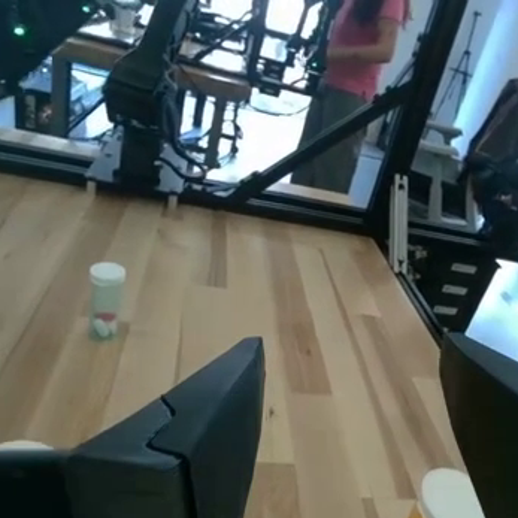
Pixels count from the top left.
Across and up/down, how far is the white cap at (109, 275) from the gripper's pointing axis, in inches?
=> 7 in left and 3 in down
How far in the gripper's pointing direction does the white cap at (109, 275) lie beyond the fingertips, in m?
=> approx. 0.26 m
